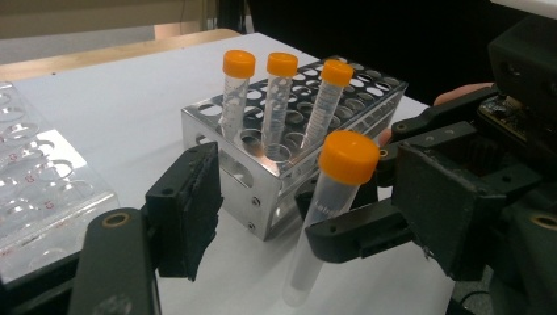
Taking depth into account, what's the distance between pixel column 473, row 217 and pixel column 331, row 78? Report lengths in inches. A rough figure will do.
6 inches
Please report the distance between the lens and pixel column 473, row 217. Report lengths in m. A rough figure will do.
0.07 meters
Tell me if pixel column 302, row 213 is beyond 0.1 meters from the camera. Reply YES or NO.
YES
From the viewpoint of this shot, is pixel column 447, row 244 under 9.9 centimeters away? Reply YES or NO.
YES
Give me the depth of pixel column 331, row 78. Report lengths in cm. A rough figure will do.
19 centimeters
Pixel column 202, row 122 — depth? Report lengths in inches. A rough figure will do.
8 inches
